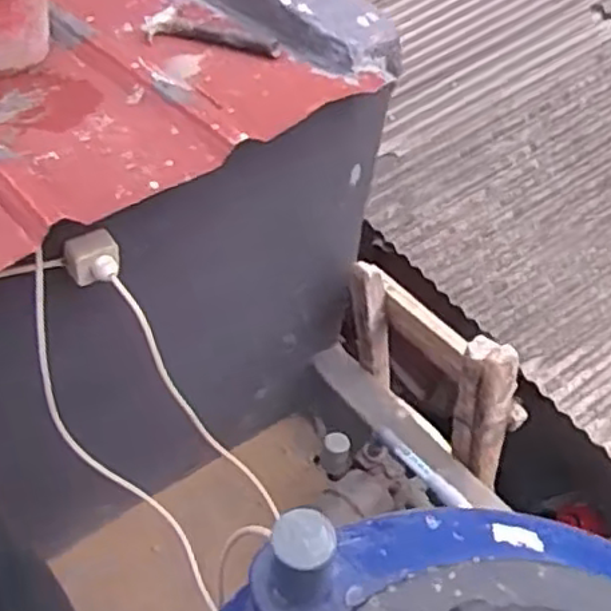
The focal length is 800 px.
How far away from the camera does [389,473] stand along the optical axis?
1.439 metres

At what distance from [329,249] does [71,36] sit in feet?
1.791

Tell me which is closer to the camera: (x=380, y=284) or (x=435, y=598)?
(x=435, y=598)

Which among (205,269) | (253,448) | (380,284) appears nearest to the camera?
(205,269)

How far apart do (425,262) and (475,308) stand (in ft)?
0.782

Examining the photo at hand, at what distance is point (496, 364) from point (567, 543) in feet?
1.676

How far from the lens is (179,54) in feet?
4.046

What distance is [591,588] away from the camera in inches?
27.03

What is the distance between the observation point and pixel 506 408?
1.392 meters

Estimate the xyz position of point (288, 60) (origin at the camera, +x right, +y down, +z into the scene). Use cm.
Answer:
(-2.7, -35.2, 118.1)

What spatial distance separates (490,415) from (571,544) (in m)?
0.627

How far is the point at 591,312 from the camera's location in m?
2.779

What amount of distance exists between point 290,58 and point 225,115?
0.515 ft

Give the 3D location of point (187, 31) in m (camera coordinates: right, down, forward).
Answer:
(-0.186, -0.429, 1.271)

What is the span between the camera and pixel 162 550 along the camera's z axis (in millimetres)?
1542

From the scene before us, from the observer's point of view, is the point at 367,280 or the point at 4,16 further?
the point at 367,280

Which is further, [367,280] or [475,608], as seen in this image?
[367,280]

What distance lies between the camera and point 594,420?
8.404 feet

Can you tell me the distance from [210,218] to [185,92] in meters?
0.203

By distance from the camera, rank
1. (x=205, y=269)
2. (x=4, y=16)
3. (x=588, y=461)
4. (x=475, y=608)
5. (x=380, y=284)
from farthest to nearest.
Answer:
1. (x=588, y=461)
2. (x=380, y=284)
3. (x=205, y=269)
4. (x=4, y=16)
5. (x=475, y=608)

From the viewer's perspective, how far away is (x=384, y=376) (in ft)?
5.526

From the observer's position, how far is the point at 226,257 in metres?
1.343

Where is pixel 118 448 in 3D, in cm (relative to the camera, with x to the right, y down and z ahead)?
(-35.3, 27.0, 147.8)
